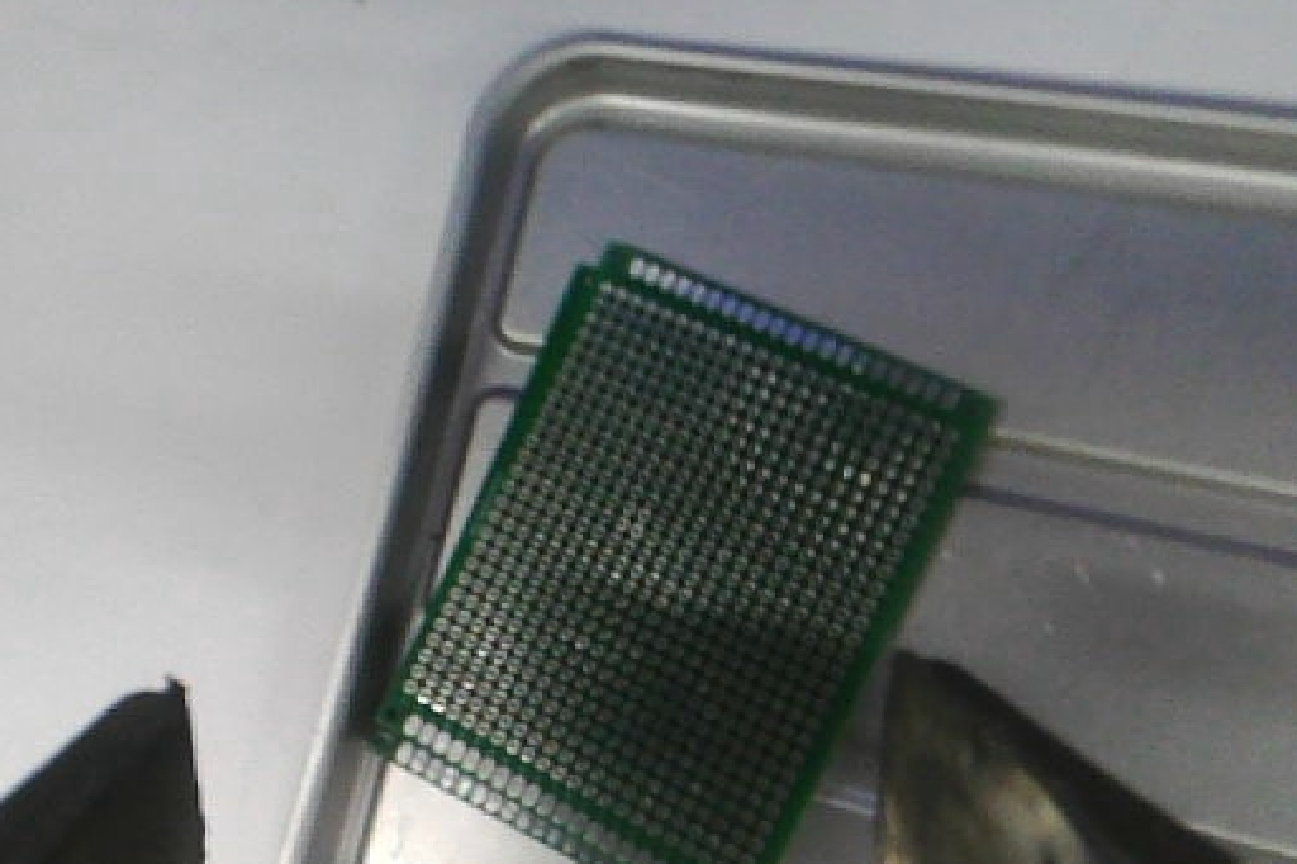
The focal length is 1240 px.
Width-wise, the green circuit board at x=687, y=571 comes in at 6.1 cm.
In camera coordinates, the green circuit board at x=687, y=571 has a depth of 18.2 cm.
